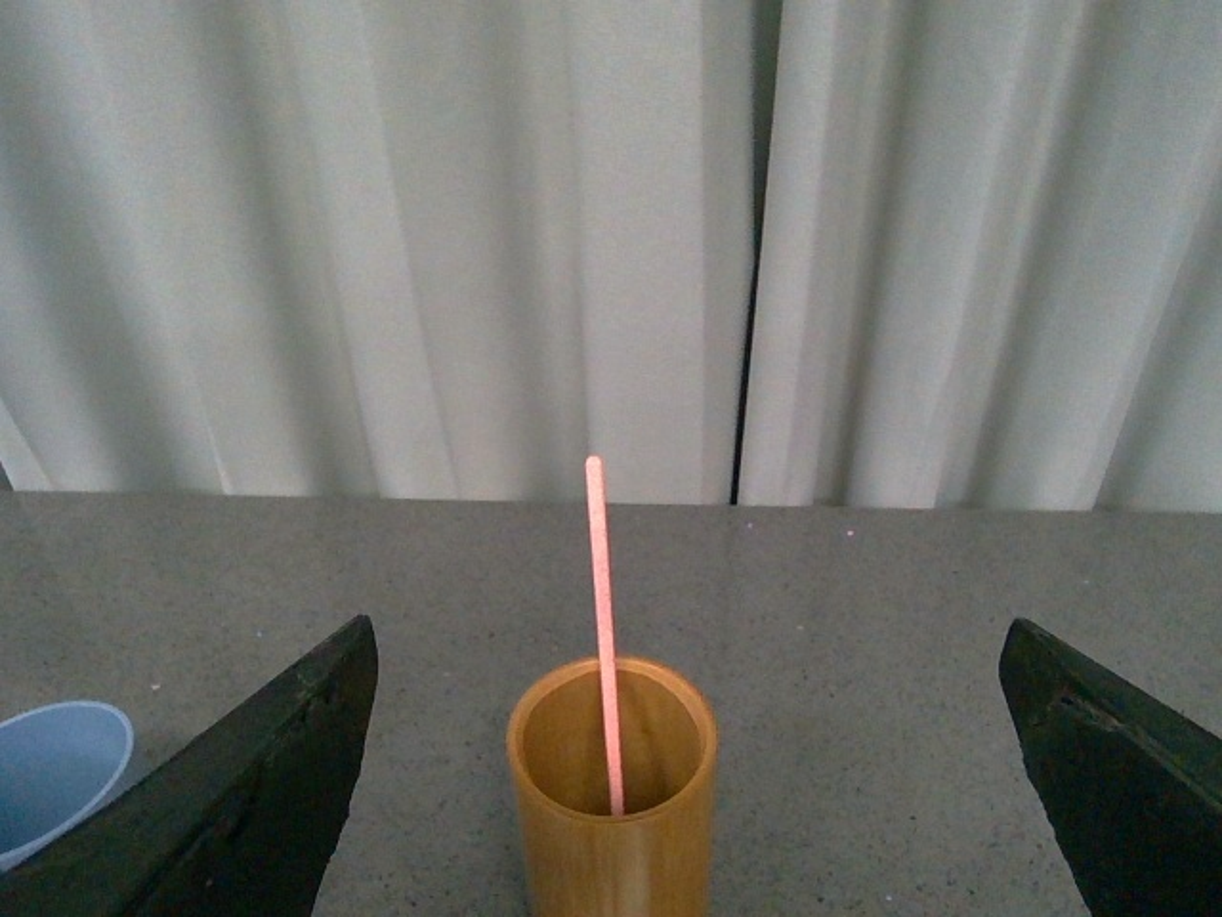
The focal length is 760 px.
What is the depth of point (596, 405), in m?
0.631
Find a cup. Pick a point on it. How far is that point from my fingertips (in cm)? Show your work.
Where the fingertips would meet: pixel (671, 639), depth ≈ 10.0 cm
Cup: pixel (596, 864), depth ≈ 26.2 cm
Forward = object depth - fingertip depth = 26.2 - 10.0 = 16.2 cm
Right of the fingertips ≈ -1.3 cm
Down from the fingertips ≈ 11.5 cm
Total distance = sqrt(forward^2 + right^2 + down^2) = sqrt(16.2^2 + (-1.3)^2 + 11.5^2) = 19.9 cm
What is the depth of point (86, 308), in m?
0.651
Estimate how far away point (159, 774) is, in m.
0.070
